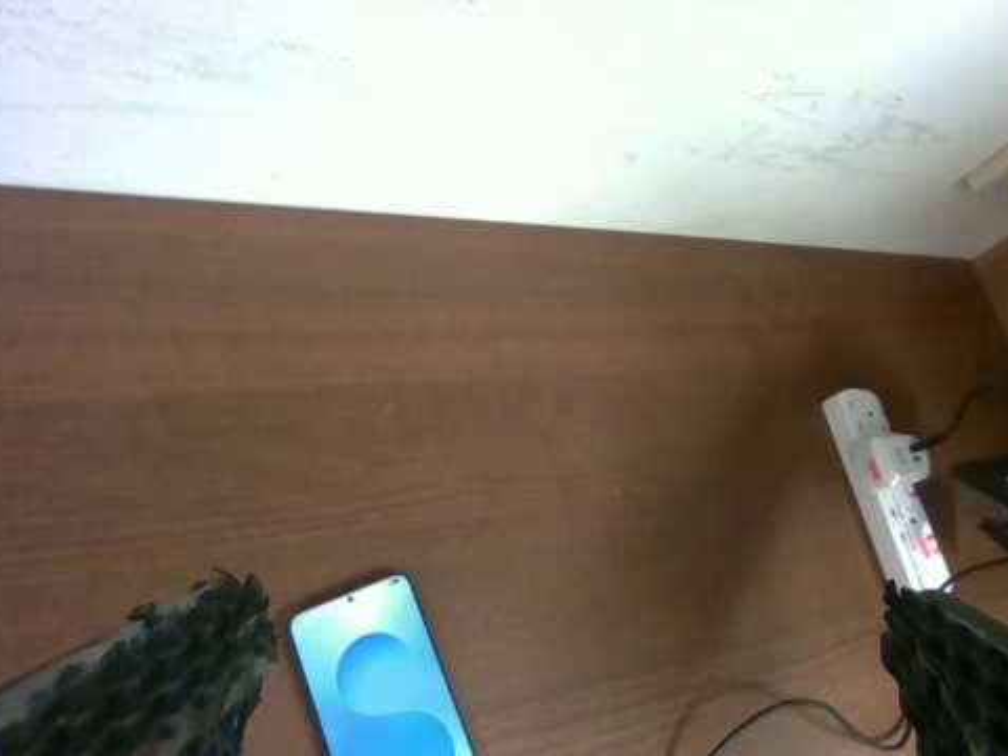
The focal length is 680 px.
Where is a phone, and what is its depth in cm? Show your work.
Position in the image: (387, 712)
Edge pixels: (315, 708), (439, 662)
Size in the image = sqrt((439 - 315)^2 + (708 - 662)^2) = 132 px
Real size ≈ 7.2 cm
Depth = focal length * real size / size in the image = 680 * 7.2 / 132 = 37.1 cm
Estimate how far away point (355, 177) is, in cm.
50.6
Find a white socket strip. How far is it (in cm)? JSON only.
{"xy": [910, 555], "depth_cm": 62.1}
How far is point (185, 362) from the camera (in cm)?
43.3
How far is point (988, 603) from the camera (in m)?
0.674
